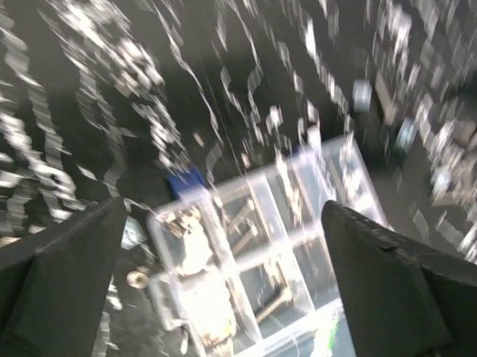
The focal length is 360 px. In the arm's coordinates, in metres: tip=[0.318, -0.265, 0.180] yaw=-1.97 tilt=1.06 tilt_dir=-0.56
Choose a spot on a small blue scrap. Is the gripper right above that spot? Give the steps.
Small blue scrap: pixel (186, 180)
Spot straight below the gripper: (169, 218)
Error right in the picture: about 0.011 m
Error up in the picture: about 0.032 m
Picture right, in the arm's axes = (cos(yaw), sin(yaw)) = (cos(-1.97), sin(-1.97)) = (-0.389, -0.921)
Picture up, in the arm's axes = (-sin(yaw), cos(yaw)) = (0.921, -0.389)
Move = error right * picture right + error up * picture up = 0.011 * (-0.389, -0.921) + 0.032 * (0.921, -0.389) = (0.025, -0.023) m
Goal = tip + move = (0.318, -0.265) + (0.025, -0.023) = (0.343, -0.288) m
Length of the move = sqrt(0.025^2 + (-0.023)^2) = 0.034 m
Lined up (within 0.02 m)? 0.034 >= 0.02, so no
